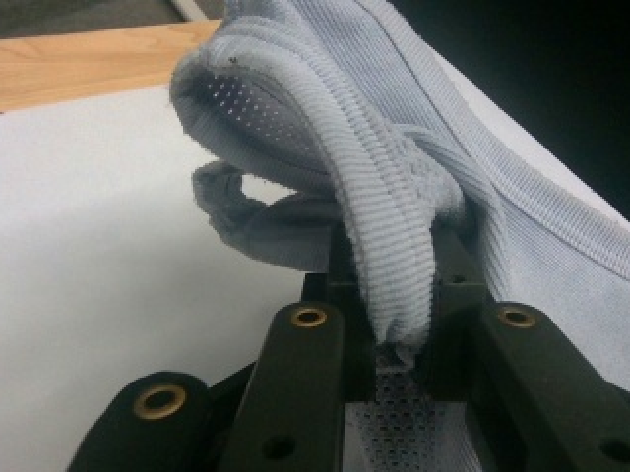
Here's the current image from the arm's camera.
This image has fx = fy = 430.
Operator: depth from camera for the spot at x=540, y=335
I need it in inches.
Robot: 2.6in
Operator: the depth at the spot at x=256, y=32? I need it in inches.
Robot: 3.5in
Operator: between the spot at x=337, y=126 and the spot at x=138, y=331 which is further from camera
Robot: The spot at x=138, y=331
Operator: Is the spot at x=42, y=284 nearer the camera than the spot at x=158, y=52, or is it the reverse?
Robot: The spot at x=42, y=284
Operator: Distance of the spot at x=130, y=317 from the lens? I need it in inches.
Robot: 8.5in
